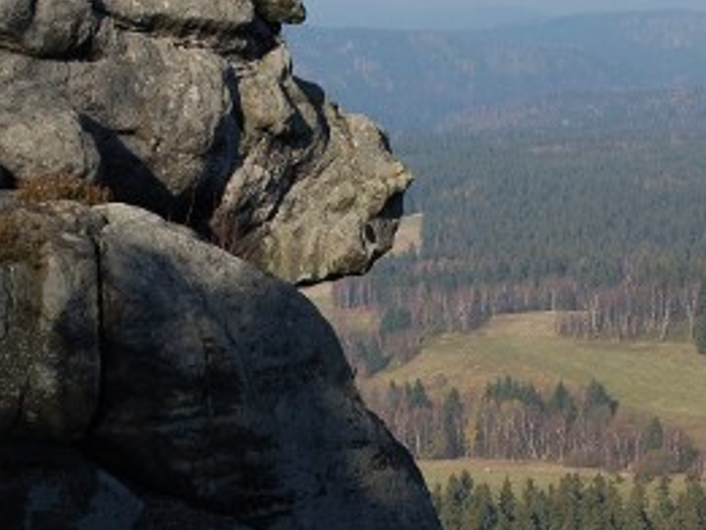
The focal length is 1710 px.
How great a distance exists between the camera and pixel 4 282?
51.2ft

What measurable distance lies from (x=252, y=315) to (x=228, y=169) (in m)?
4.30

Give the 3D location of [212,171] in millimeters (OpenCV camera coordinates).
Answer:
(-1654, -1090, 20204)

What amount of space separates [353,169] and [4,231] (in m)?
7.01

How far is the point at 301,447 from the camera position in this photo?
16.6m

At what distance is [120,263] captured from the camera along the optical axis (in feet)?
52.8

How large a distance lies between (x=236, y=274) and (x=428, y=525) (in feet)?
10.5

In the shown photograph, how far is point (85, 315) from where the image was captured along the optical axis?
15.7 meters

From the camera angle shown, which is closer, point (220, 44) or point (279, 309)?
point (279, 309)

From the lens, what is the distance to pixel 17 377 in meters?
15.3

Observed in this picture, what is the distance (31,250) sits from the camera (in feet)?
51.8

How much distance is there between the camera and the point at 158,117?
19756mm

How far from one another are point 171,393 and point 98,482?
3.57 feet

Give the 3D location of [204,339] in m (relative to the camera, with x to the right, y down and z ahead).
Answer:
(-1.40, 0.70, 16.11)

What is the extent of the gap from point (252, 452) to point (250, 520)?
25.2 inches

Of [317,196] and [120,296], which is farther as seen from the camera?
[317,196]

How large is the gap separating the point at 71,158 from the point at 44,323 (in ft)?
9.48

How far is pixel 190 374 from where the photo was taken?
16.0 metres

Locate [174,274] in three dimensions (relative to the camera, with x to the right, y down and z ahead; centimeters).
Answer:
(-171, 9, 1635)

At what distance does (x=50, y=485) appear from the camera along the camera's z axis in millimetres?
15282
